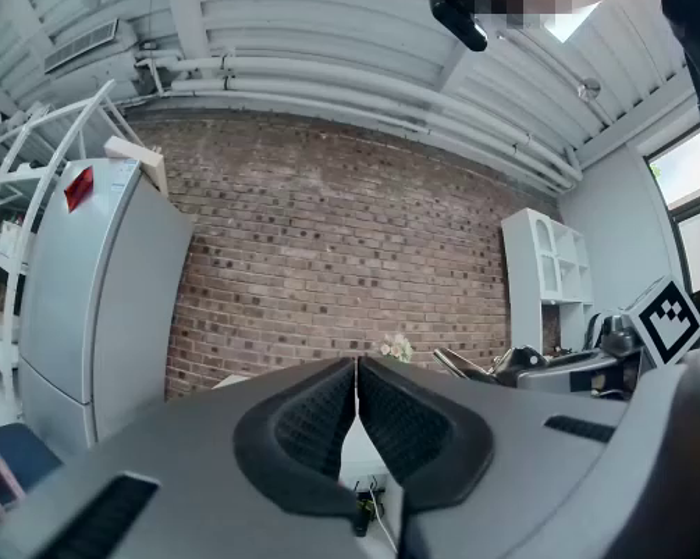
How far off is the surface at (521,291) from whoever took this picture?
Options: 2.6 metres | 1.8 metres | 1.3 metres | 0.9 metres
-> 1.3 metres
Where along the depth axis is the surface at (292,103), counting from the camera?
Options: 0.8 metres | 3.6 metres | 2.2 metres | 1.3 metres
-> 1.3 metres
Distance, the surface at (292,103) to the surface at (368,73)?
Options: 0.5 metres | 0.3 metres | 1.0 metres | 0.7 metres
-> 0.7 metres
How far does the camera sit from the surface at (352,321)?
Options: 2.3 metres | 1.2 metres
-> 1.2 metres
How far back from the lens is the surface at (341,134)?
Options: 1.4 metres | 2.1 metres
-> 1.4 metres
I'd like to know the distance between the surface at (194,296) and the surface at (352,321).
Options: 0.9 metres | 1.5 metres
-> 0.9 metres
Find the distance between the surface at (194,296) and the camera.
Options: 0.6 metres | 1.1 metres
-> 1.1 metres
